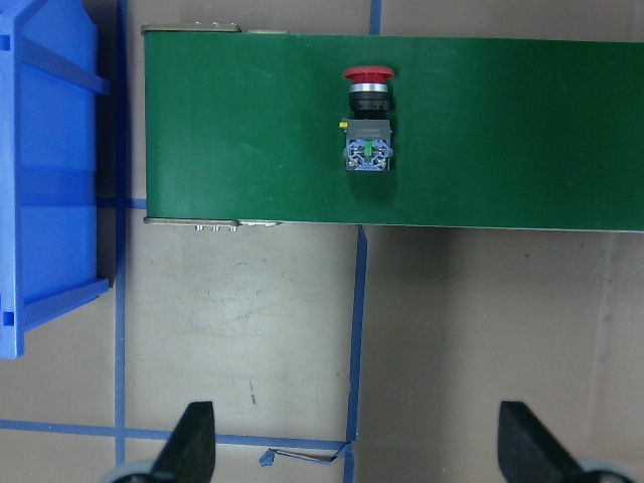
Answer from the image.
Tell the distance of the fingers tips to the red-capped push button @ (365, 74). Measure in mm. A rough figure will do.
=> 286
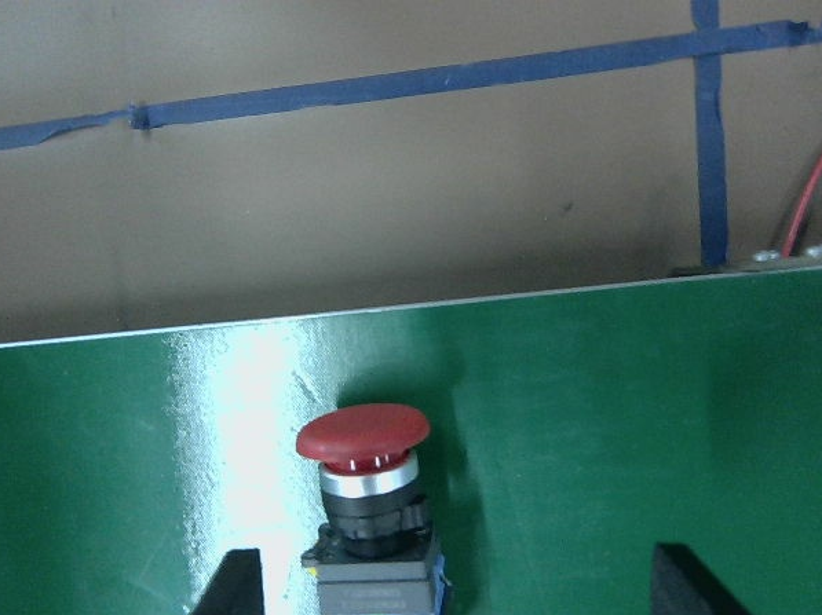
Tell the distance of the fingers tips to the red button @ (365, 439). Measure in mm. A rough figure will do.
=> 42
